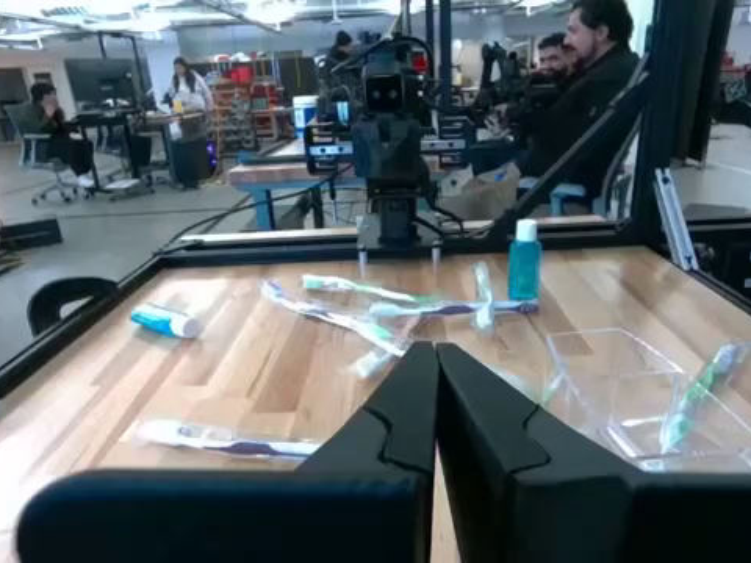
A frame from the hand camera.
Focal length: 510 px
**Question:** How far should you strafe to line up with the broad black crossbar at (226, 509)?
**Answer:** left: 2.1cm

